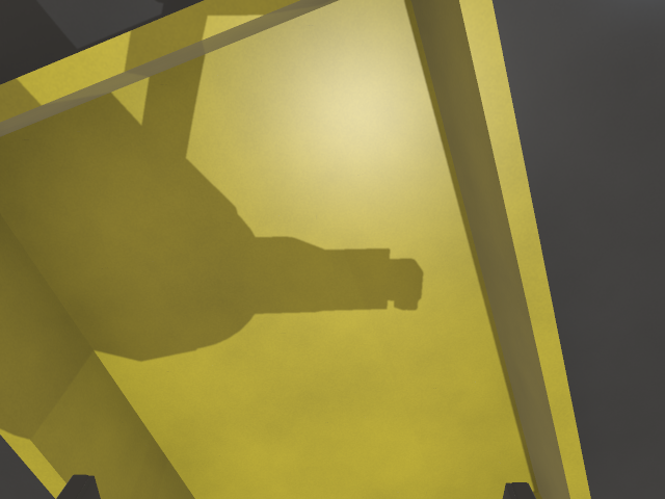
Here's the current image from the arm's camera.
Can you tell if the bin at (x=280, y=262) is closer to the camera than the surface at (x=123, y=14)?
no

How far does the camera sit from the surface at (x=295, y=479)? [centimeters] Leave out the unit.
23.0

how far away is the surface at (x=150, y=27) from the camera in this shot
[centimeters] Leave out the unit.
10.7

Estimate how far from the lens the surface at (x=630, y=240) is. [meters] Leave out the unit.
0.191

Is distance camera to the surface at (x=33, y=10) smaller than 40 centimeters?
yes

